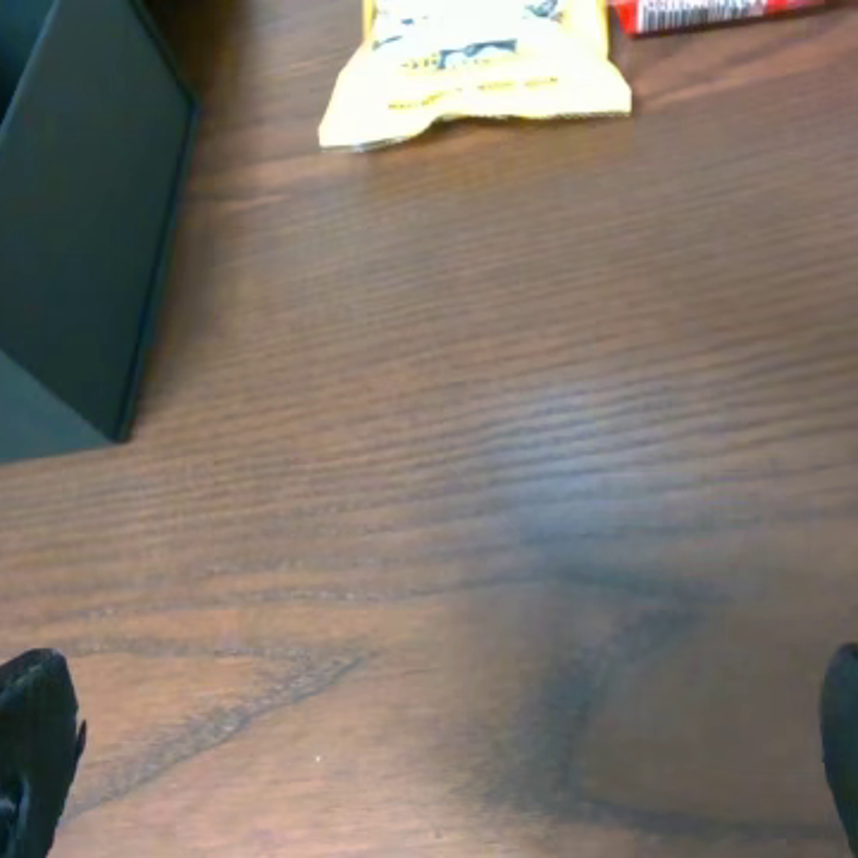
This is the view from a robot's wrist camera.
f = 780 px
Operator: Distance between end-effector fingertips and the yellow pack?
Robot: 24.6 centimeters
